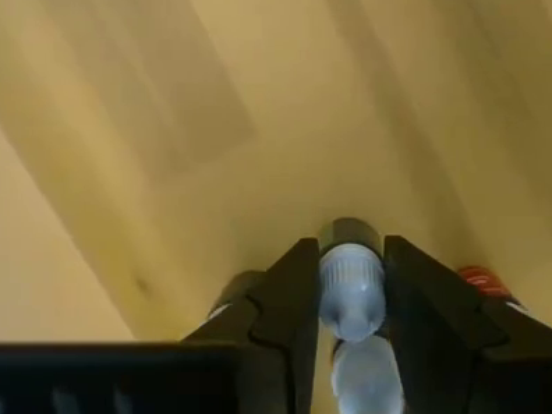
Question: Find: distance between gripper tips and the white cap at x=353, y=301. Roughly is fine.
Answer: 2 cm

